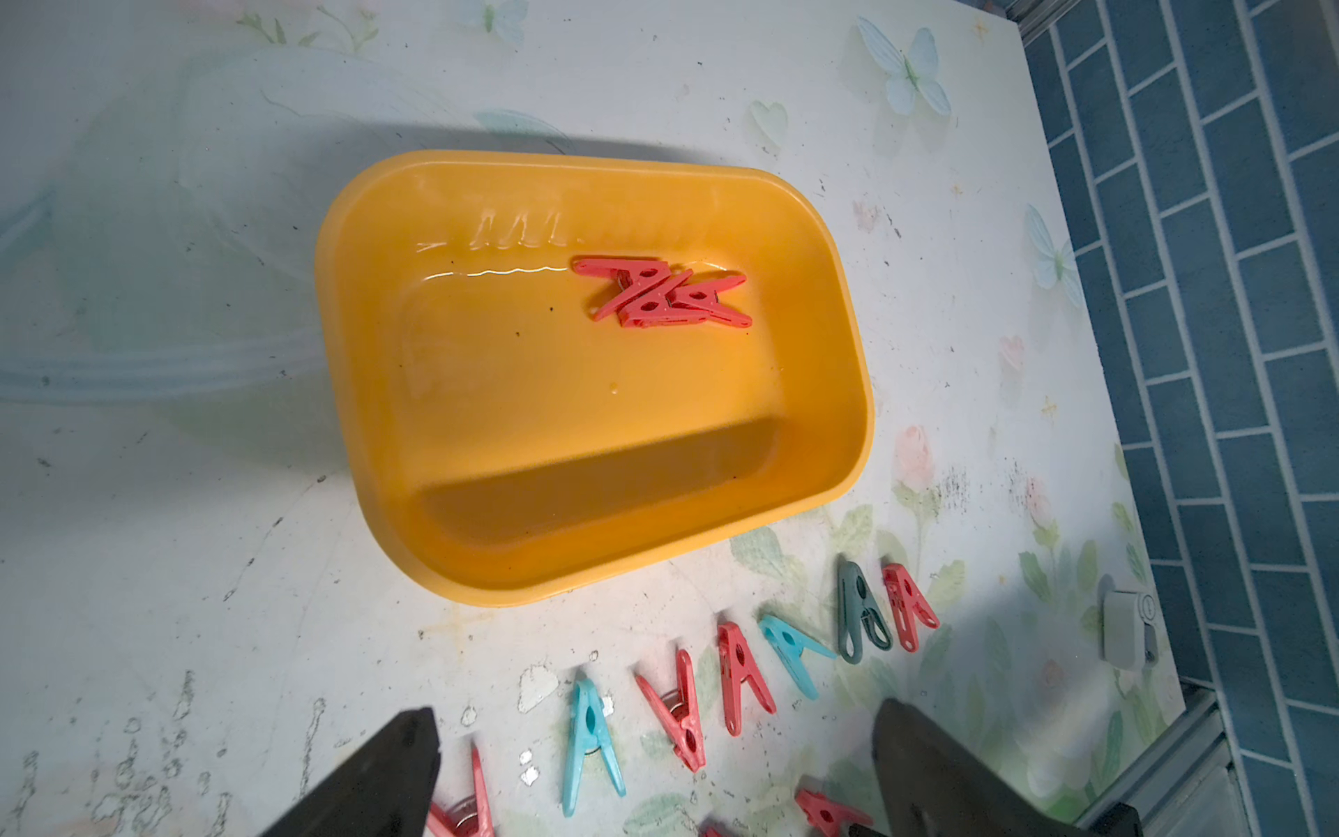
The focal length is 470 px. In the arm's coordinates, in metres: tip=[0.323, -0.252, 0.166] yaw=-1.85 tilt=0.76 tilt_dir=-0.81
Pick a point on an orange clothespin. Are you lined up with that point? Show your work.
Orange clothespin: pixel (676, 713)
Going straight down, the gripper lands at: (522, 605)
Gap right in the image: about 0.084 m
Gap up in the image: about -0.057 m
Image right, in the arm's axes = (cos(yaw), sin(yaw)) = (cos(-1.85), sin(-1.85)) = (-0.276, -0.961)
Image up, in the arm's axes = (-sin(yaw), cos(yaw)) = (0.961, -0.276)
Move = gap right * image right + gap up * image up = 0.084 * (-0.276, -0.961) + (-0.057) * (0.961, -0.276) = (-0.078, -0.065) m
New position = tip + move = (0.323, -0.252) + (-0.078, -0.065) = (0.245, -0.317) m
Distance to move = sqrt((-0.078)^2 + (-0.065)^2) = 0.102 m
Lined up (within 0.02 m)? 0.102 >= 0.02, so no
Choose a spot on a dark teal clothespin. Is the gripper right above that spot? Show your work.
Dark teal clothespin: pixel (858, 608)
Going straight down, the gripper lands at: (522, 605)
Gap right in the image: about 0.207 m
Gap up in the image: about -0.012 m
Image right, in the arm's axes = (cos(yaw), sin(yaw)) = (cos(-1.85), sin(-1.85)) = (-0.276, -0.961)
Image up, in the arm's axes = (-sin(yaw), cos(yaw)) = (0.961, -0.276)
Move = gap right * image right + gap up * image up = 0.207 * (-0.276, -0.961) + (-0.012) * (0.961, -0.276) = (-0.069, -0.196) m
New position = tip + move = (0.323, -0.252) + (-0.069, -0.196) = (0.254, -0.448) m
Distance to move = sqrt((-0.069)^2 + (-0.196)^2) = 0.208 m
Lined up (within 0.02 m)? 0.208 >= 0.02, so no
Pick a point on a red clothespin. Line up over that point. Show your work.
Red clothespin: pixel (904, 594)
Going straight down, the gripper lands at: (522, 605)
Gap right in the image: about 0.255 m
Gap up in the image: about -0.007 m, ignoring height (the point only appears above the landing spot because of the viewpoint)
Image right, in the arm's axes = (cos(yaw), sin(yaw)) = (cos(-1.85), sin(-1.85)) = (-0.276, -0.961)
Image up, in the arm's axes = (-sin(yaw), cos(yaw)) = (0.961, -0.276)
Move = gap right * image right + gap up * image up = 0.255 * (-0.276, -0.961) + (-0.007) * (0.961, -0.276) = (-0.077, -0.243) m
New position = tip + move = (0.323, -0.252) + (-0.077, -0.243) = (0.246, -0.495) m
Distance to move = sqrt((-0.077)^2 + (-0.243)^2) = 0.255 m
Lined up already (within 0.02 m)? 0.255 >= 0.02, so no
